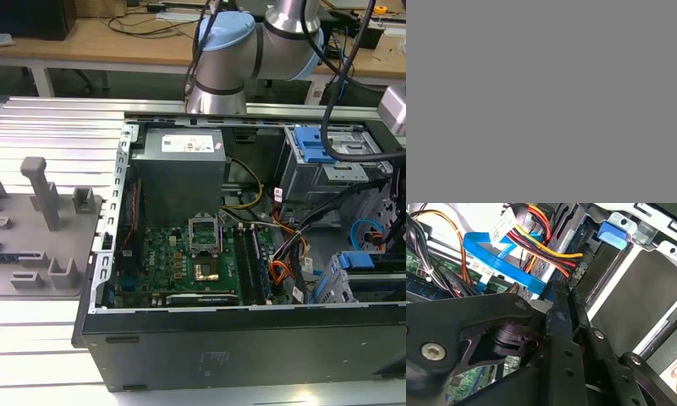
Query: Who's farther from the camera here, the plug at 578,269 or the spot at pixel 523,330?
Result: Out of the plug at 578,269 and the spot at pixel 523,330, the one further from the camera is the plug at 578,269.
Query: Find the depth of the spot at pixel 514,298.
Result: Along the camera's viewing axis, the spot at pixel 514,298 is 11.4 centimeters out.
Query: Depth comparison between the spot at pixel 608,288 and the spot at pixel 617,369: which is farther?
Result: Between the spot at pixel 608,288 and the spot at pixel 617,369, the more distant from the lens is the spot at pixel 608,288.
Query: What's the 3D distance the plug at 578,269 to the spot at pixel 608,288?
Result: Measured in 3D, the distance from the plug at 578,269 to the spot at pixel 608,288 is 2.8 centimeters.
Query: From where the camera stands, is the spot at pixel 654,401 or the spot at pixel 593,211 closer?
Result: Looking at the spot at pixel 654,401 and the spot at pixel 593,211, the camera sits closer to the spot at pixel 654,401.
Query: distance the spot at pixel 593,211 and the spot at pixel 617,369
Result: The segment joining the spot at pixel 593,211 and the spot at pixel 617,369 has a length of 9.7 centimeters.
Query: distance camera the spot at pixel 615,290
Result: Measured from the camera, the spot at pixel 615,290 is 28.9 centimeters away.
